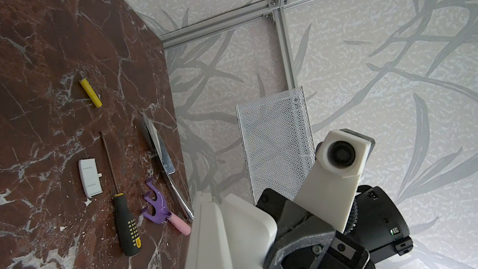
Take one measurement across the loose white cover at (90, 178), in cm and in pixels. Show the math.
Physical span ≈ 5.0 cm
Endpoints: (86, 159), (95, 195)
Span in pixels = √((95 - 86)² + (195 - 159)²) = 37 px
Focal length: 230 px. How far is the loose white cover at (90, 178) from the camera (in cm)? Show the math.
Distance from the camera = focal length × physical span / span in pixels = 230 × 5.0 / 37 = 31.1 cm
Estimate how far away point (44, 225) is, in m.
0.251
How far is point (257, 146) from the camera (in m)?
0.689
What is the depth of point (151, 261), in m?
0.442
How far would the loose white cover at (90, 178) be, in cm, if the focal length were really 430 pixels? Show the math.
Distance from the camera = focal length × physical span / span in pixels = 430 × 5.0 / 37 = 58.1 cm
